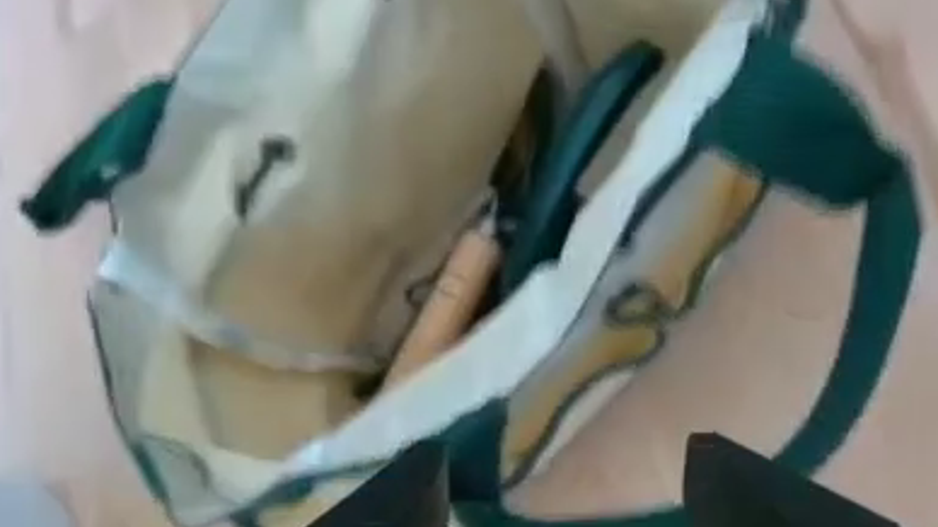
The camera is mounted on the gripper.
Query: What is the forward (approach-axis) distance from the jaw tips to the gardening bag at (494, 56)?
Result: About 18.3 cm.
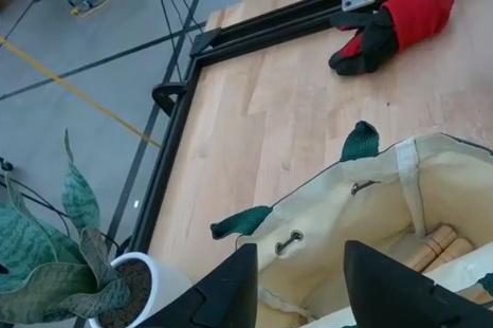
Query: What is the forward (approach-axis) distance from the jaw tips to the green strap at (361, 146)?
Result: About 14.1 cm.
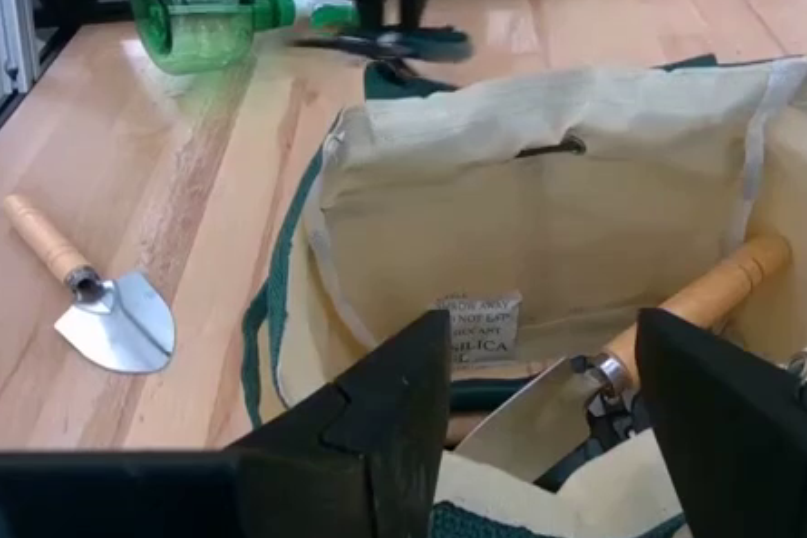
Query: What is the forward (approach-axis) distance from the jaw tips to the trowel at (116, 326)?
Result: About 17.4 cm.
